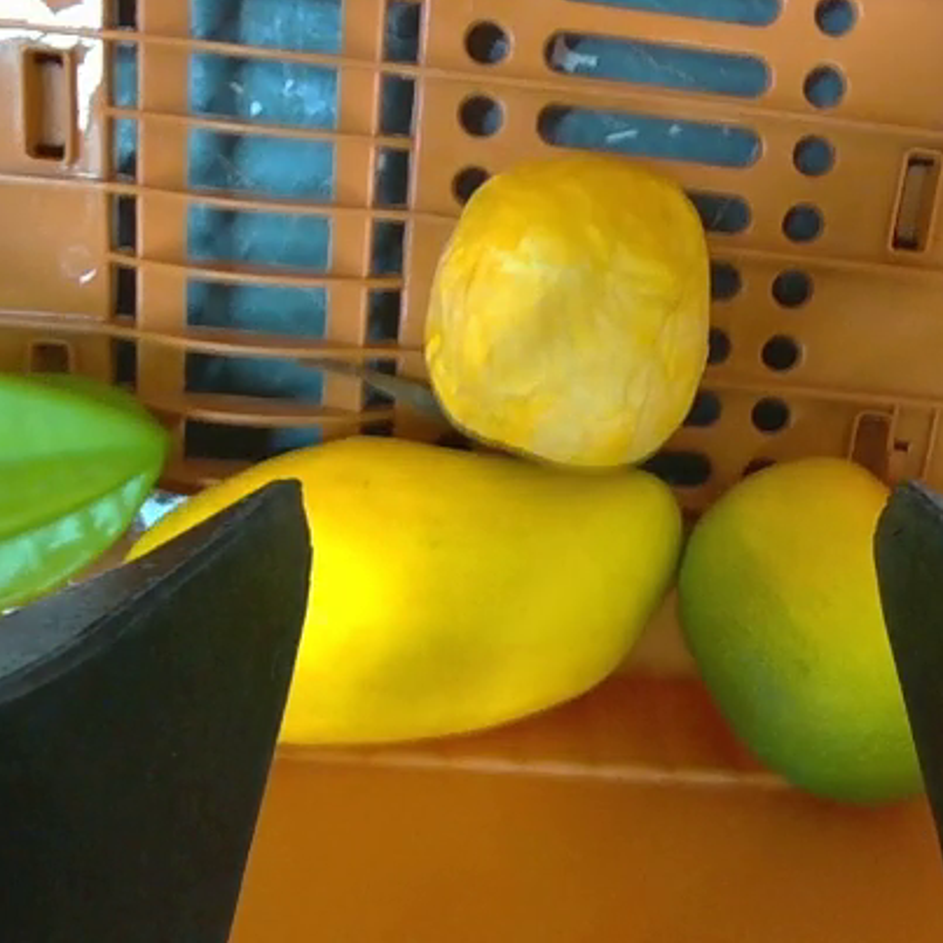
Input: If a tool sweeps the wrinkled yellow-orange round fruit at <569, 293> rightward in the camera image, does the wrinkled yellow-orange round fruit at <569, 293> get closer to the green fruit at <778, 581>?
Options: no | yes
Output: yes
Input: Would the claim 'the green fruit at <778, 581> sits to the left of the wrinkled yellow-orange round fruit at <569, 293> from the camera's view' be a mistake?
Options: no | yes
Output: yes
